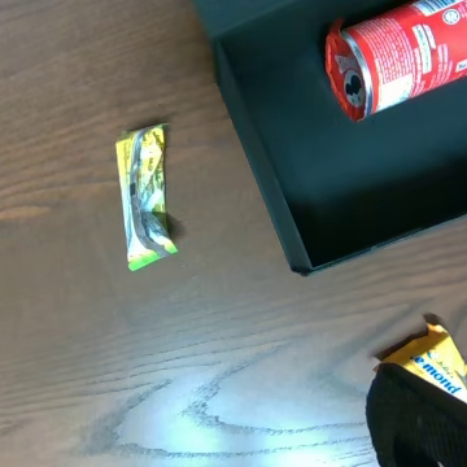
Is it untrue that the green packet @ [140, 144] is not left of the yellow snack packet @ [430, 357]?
yes
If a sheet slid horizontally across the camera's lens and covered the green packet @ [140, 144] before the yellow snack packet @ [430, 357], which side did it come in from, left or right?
left
